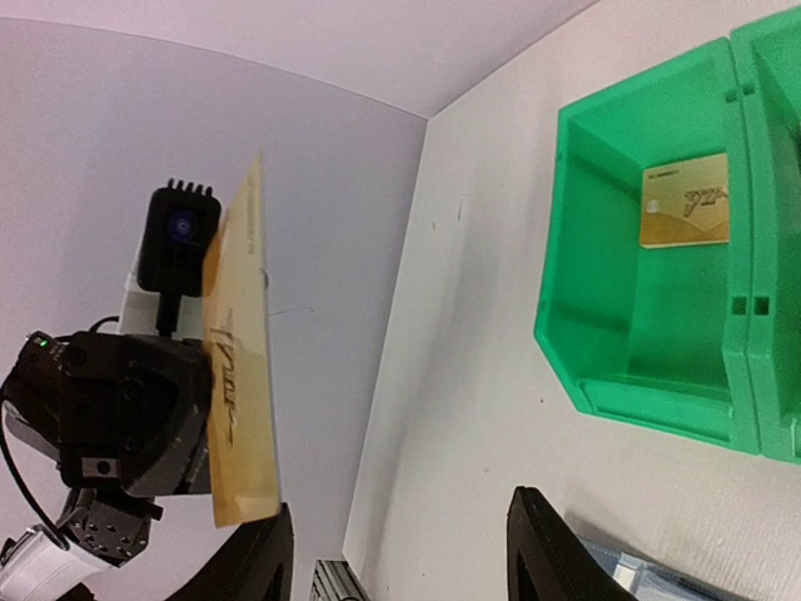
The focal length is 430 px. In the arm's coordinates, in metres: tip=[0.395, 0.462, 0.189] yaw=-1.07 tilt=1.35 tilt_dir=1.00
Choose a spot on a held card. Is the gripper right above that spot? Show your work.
Held card: at (235, 377)
Going straight down, the gripper lands at: (722, 482)
Gap right in the picture: about 0.009 m (as if seen from straight overhead; perspective puts the point's pixel left of the landing spot)
Gap up in the picture: about 0.027 m
Picture right, in the arm's axes = (cos(yaw), sin(yaw)) = (cos(-1.07), sin(-1.07)) = (0.480, -0.877)
Picture up, in the arm's axes = (-sin(yaw), cos(yaw)) = (0.877, 0.480)
Move = gap right * picture right + gap up * picture up = 0.009 * (0.480, -0.877) + 0.027 * (0.877, 0.480) = (0.028, 0.005) m
Goal = tip + move = (0.395, 0.462) + (0.028, 0.005) = (0.423, 0.467) m
Distance to move = sqrt(0.028^2 + 0.005^2) = 0.028 m
Lined up (within 0.02 m)? 0.028 >= 0.02, so no
